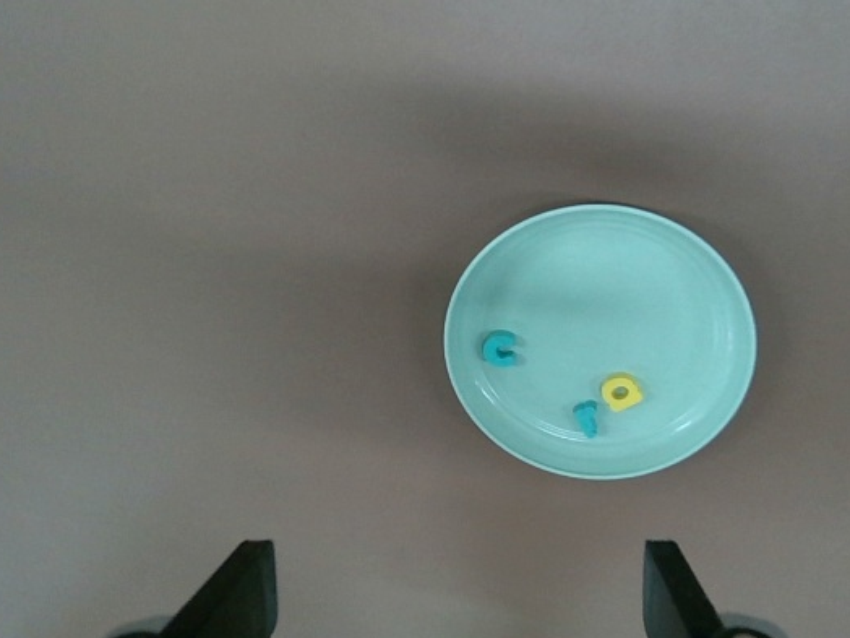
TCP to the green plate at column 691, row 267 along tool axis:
0.23 metres
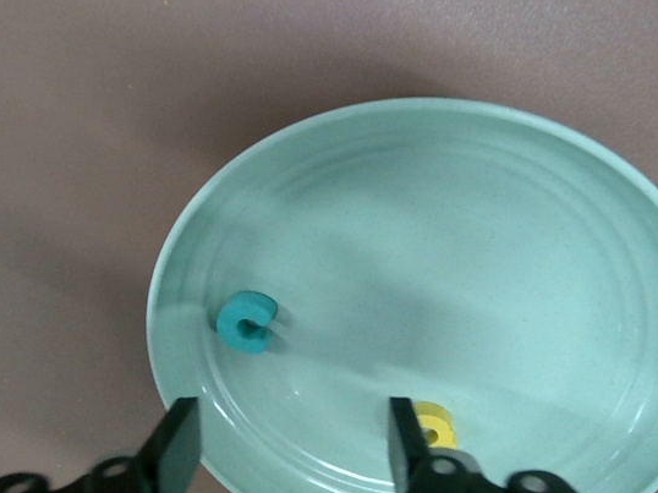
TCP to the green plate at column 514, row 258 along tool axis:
0.01 metres
